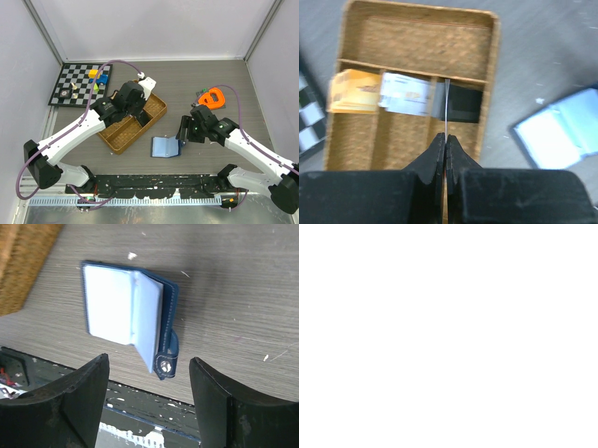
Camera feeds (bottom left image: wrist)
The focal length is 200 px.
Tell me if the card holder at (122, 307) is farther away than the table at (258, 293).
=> yep
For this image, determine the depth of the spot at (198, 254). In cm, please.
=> around 20.0 centimeters
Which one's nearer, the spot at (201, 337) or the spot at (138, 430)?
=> the spot at (201, 337)
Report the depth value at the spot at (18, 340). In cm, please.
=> around 40.0 centimeters
